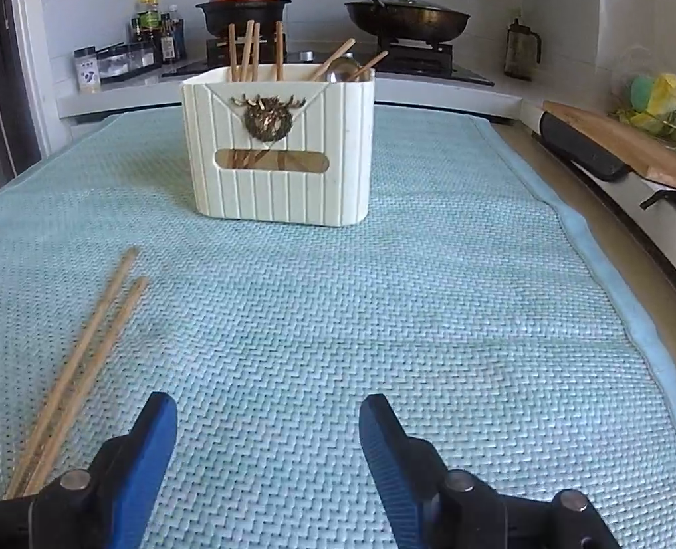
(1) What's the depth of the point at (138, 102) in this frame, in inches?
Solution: 29.4 in
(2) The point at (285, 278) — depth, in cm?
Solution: 28.4 cm
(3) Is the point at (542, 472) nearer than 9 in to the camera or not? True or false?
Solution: true
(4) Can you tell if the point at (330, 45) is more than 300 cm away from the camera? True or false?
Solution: false
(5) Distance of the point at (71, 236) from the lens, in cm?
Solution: 33.3 cm
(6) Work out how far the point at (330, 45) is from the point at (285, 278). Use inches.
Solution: 45.3 in
